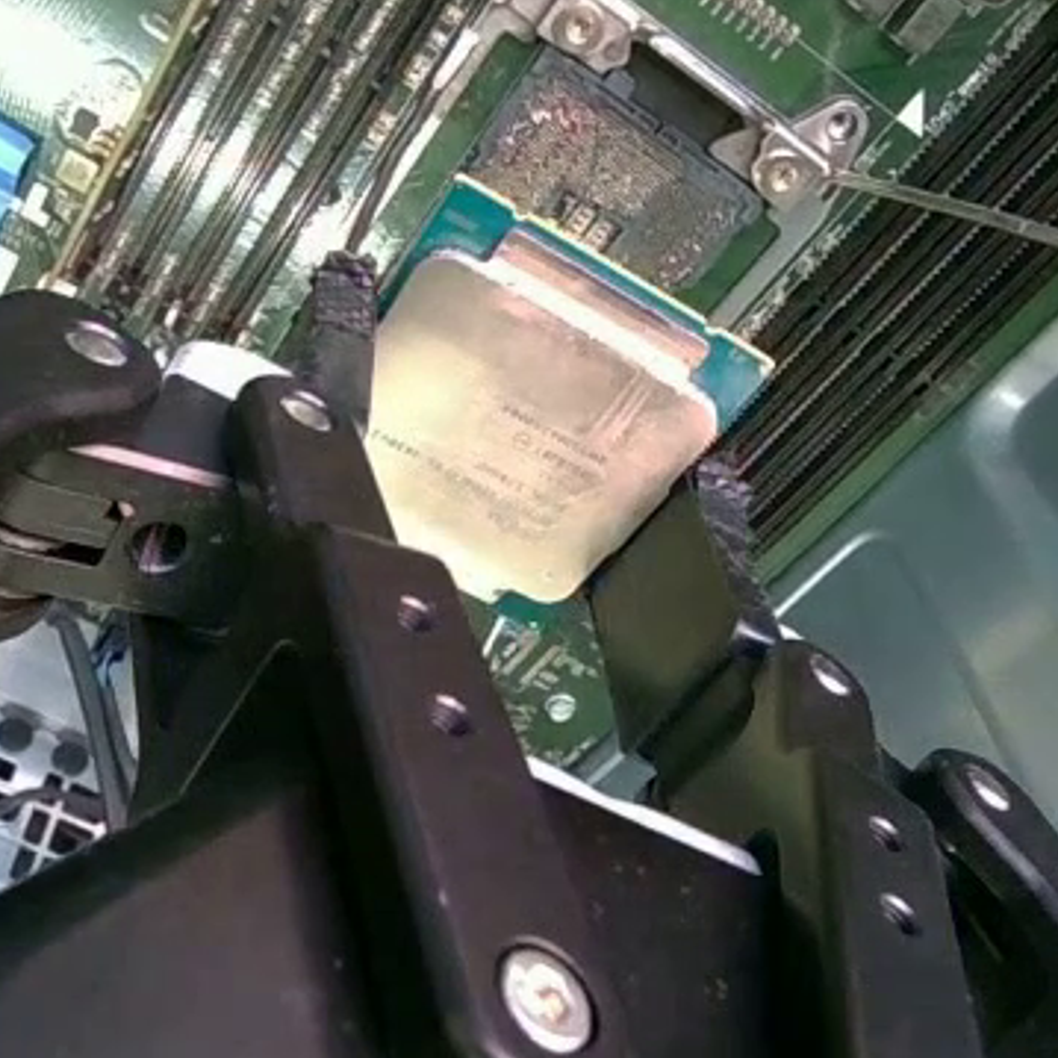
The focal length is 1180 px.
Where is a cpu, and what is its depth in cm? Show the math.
Position in the image: (543, 449)
Endpoints: (379, 319), (658, 501)
Apparent size = √((658 − 379)² + (501 − 319)²) = 333 px
Physical size ≈ 4.3 cm
Distance from the camera = focal length × physical size / apparent size = 1180 × 4.3 / 333 = 15.2 cm
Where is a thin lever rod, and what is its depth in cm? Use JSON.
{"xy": [985, 213], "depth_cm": 21.8}
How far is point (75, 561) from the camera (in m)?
0.10
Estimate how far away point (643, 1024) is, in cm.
7.3
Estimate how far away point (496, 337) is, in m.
0.14
